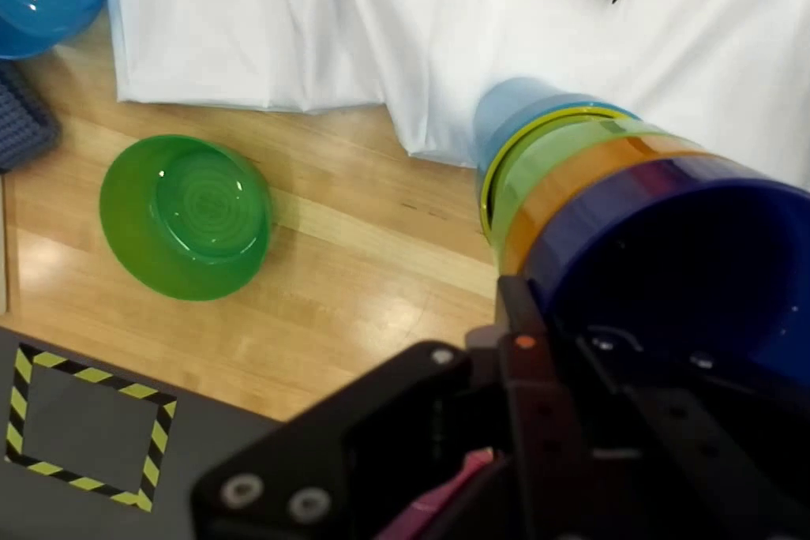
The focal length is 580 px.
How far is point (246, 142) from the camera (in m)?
0.423
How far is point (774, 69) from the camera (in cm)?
37.5
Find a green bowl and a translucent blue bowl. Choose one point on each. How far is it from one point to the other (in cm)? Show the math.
Green bowl: at (185, 199), depth ≈ 43.9 cm
Translucent blue bowl: at (6, 13), depth ≈ 40.2 cm
Difference in the image plane ≈ 16.5 cm
Depth difference = 43.9 - 40.2 = 3.7 cm
Straight-line distance = √(difference in the image plane² + depth difference²) = √(16.5² + 3.7²) = 16.9 cm
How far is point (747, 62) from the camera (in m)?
0.375
